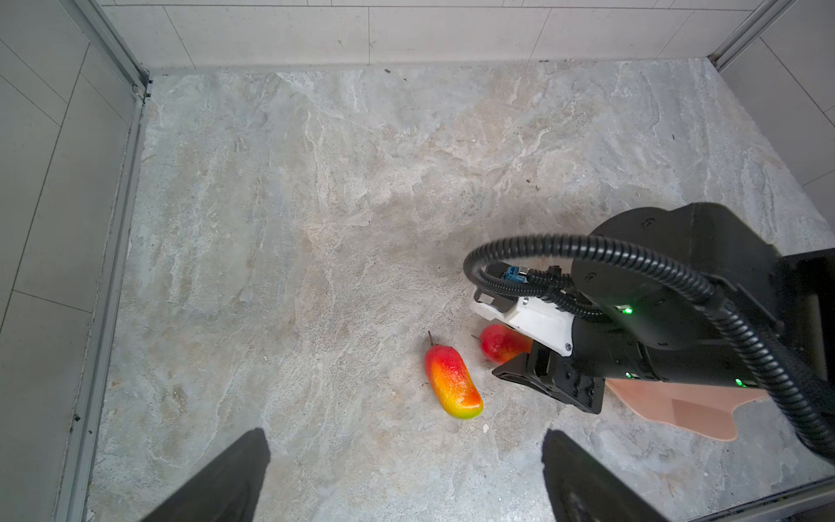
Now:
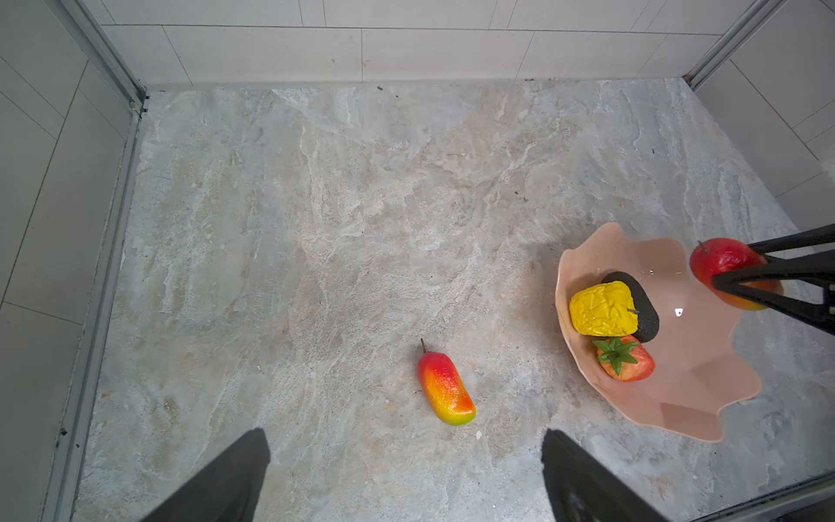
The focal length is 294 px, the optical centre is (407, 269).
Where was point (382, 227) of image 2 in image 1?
[390, 216]
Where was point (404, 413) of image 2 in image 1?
[411, 405]
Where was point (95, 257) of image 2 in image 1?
[102, 246]
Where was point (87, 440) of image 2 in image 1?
[99, 427]
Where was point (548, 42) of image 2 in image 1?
[565, 20]
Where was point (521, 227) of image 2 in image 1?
[532, 217]
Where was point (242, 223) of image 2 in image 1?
[247, 212]
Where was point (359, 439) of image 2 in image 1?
[366, 430]
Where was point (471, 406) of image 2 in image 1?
[479, 400]
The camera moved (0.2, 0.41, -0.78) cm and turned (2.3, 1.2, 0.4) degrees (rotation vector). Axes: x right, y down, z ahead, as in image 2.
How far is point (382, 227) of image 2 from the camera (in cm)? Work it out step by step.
Match in image 1: (390, 216)
Lens distortion: small
Without the rotation = (390, 216) rotated by (-2.3, -1.2, -0.4) degrees = (384, 228)
Parallax in x = 384 - 382 = 2 px, too small to triangulate
Depth ≈ 42.4 cm
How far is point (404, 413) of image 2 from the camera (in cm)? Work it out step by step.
Match in image 1: (411, 405)
Lens distortion: small, but non-square pixels can throw off triangulation
Depth ≈ 33.9 cm
